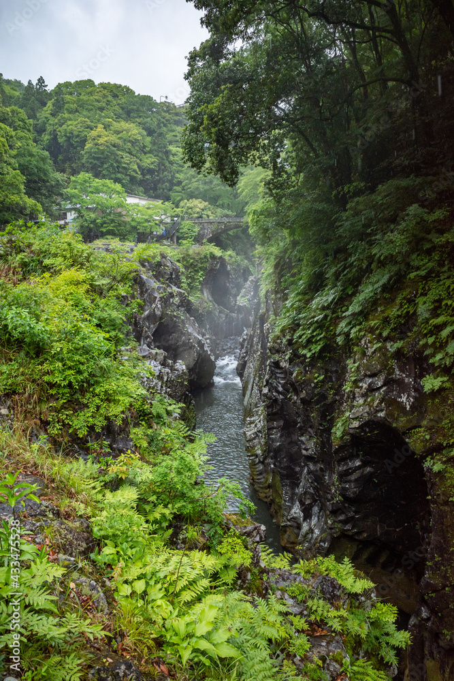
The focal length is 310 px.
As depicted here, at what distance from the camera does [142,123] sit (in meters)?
36.2

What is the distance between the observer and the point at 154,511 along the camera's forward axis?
4.30 m

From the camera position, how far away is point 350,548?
7.04 meters

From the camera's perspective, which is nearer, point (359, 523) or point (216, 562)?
point (216, 562)

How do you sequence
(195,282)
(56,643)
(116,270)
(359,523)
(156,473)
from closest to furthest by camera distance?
1. (56,643)
2. (156,473)
3. (359,523)
4. (116,270)
5. (195,282)

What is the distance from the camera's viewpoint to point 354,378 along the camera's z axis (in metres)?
6.64

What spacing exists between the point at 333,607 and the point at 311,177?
1032cm

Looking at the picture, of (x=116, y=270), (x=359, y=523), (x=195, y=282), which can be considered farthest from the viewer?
(x=195, y=282)

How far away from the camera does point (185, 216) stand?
30.8 metres

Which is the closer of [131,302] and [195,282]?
[131,302]

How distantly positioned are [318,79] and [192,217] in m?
24.8

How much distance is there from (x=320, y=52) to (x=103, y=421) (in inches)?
435

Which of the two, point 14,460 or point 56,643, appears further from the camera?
point 14,460

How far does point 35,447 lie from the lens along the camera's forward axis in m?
3.98

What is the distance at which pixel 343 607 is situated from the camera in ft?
15.4

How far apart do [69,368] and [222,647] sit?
4099 mm

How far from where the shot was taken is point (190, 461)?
4.76 meters

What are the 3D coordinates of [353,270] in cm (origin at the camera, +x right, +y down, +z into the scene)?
(303, -169, 752)

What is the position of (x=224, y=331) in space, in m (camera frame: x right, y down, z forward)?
(-0.20, -0.90, 30.73)

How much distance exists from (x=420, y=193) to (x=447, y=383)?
4.08m

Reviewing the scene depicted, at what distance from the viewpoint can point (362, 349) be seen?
6.68 meters

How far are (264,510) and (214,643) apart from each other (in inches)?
371

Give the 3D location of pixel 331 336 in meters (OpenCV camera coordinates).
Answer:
(2.65, -0.11, 7.93)
